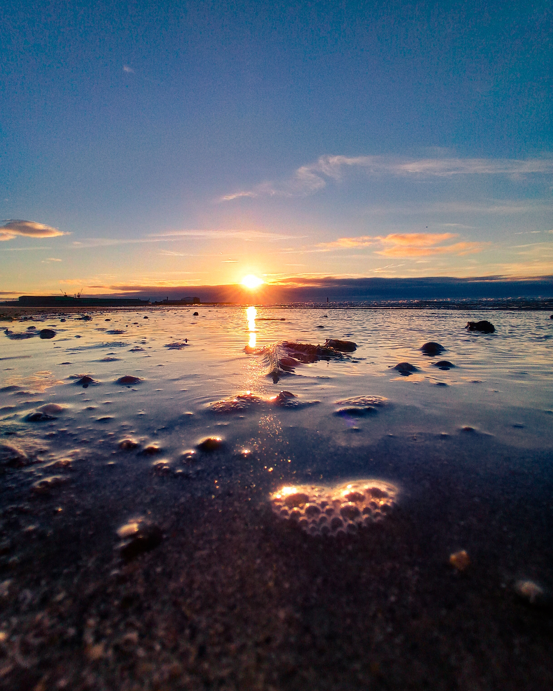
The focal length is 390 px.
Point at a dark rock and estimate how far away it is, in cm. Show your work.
Pixel: (138, 538)
Edge pixels: (119, 549), (158, 526)
Span in the image = √((158 − 119)² + (549 − 526)²) = 45 px
Actual span ≈ 1.5 cm
Depth = focal length × actual span ÷ span in the image = 390 × 1.5 ÷ 45 = 13.0 cm
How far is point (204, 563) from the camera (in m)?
0.120
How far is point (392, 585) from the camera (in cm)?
11.3
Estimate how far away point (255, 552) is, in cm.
12.5
